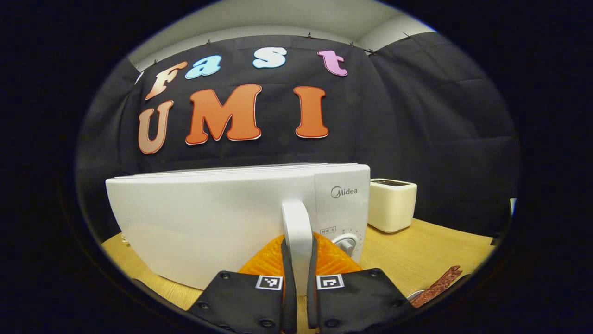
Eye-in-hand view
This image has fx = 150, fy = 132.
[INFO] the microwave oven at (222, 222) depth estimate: 5.3 inches
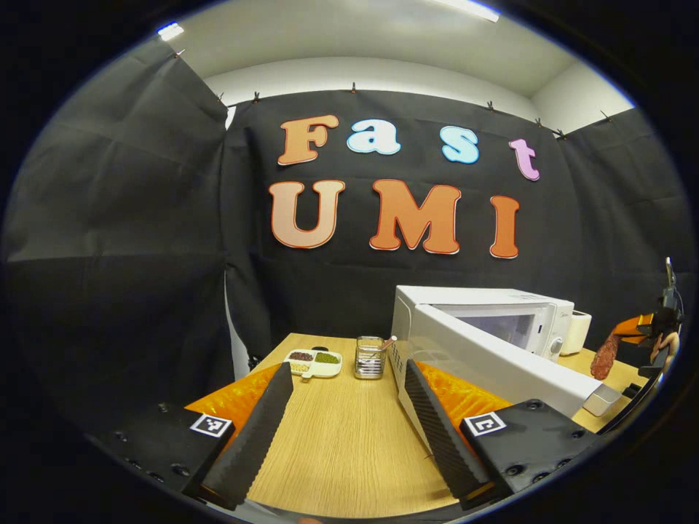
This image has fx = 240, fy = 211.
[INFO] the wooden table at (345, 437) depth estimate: 11.9 inches
